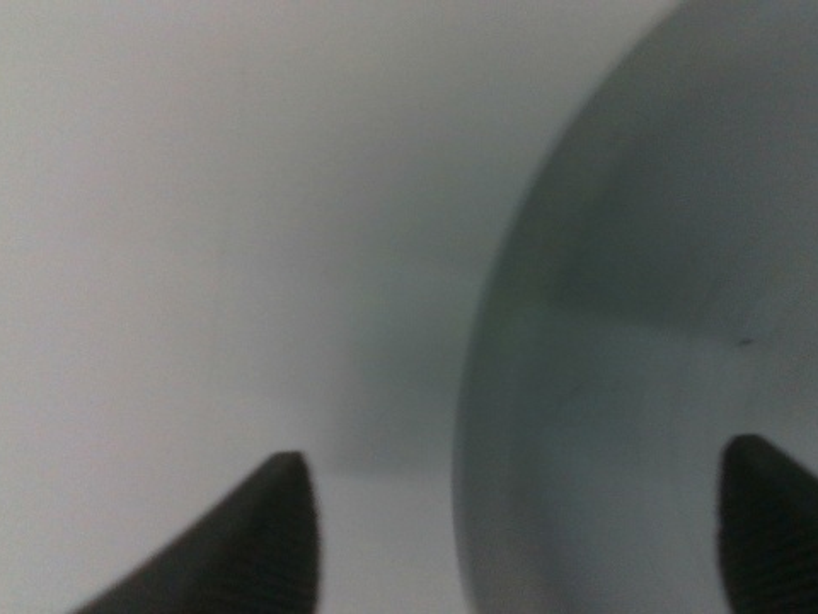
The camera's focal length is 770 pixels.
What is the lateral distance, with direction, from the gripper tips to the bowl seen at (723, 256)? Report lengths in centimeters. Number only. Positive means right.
3.9
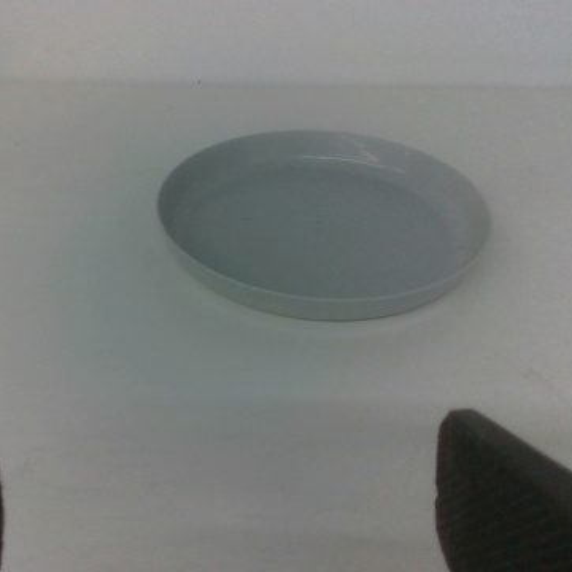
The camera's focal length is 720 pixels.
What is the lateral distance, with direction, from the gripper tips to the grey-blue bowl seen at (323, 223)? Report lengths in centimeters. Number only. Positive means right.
6.8
